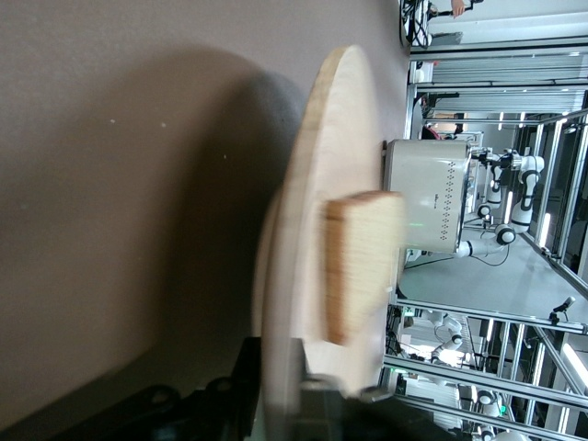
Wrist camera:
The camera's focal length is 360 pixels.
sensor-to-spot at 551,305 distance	2.028 m
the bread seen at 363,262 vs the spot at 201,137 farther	the bread seen at 363,262
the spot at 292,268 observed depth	0.104 m
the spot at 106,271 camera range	0.119 m
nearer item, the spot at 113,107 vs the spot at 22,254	the spot at 22,254
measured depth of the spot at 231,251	0.195 m
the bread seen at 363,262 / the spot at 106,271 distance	0.132 m
